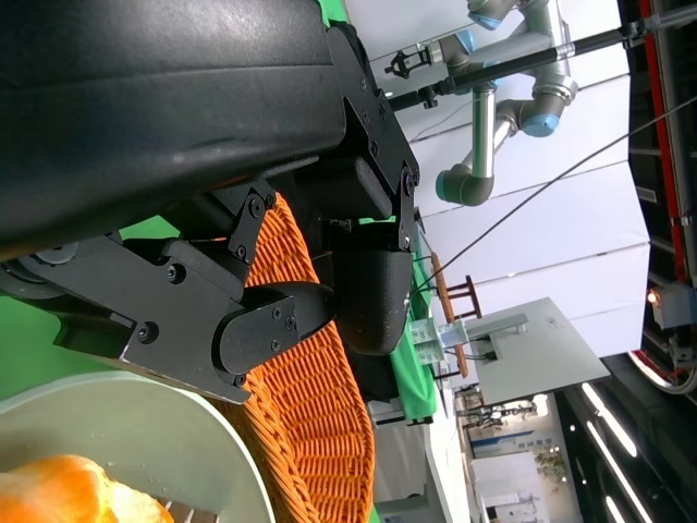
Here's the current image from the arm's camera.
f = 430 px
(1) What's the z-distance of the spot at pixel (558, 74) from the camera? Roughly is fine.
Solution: About 5 ft.
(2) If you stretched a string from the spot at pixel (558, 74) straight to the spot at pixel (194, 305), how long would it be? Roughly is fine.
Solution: About 5 ft.
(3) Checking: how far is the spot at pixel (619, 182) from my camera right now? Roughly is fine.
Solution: About 6 ft.
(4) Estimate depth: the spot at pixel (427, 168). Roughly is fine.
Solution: About 6 ft.
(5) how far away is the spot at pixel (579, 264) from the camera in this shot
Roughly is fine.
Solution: About 6 ft.
